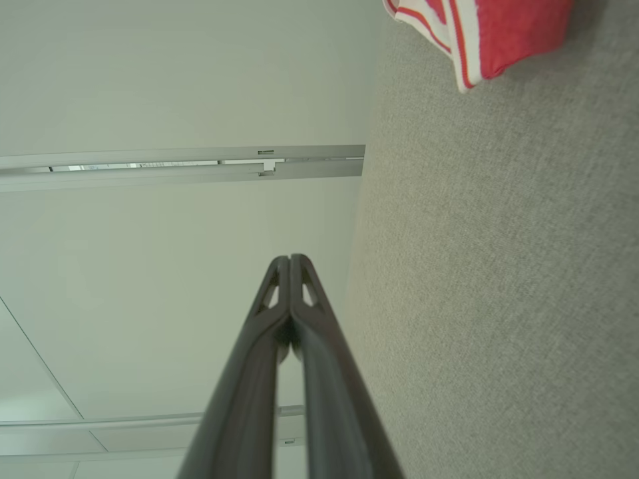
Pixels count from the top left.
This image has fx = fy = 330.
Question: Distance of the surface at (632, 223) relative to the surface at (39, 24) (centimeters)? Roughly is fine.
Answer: ~76 centimeters

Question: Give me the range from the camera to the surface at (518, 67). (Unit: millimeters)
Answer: I'd estimate 169 millimeters.

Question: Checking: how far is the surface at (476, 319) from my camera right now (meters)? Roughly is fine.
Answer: I'd say 0.21 meters.

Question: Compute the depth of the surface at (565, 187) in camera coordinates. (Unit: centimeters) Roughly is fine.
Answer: Roughly 15 centimeters.

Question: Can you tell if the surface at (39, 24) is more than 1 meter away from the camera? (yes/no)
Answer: No

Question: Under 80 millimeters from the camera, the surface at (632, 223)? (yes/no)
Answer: No

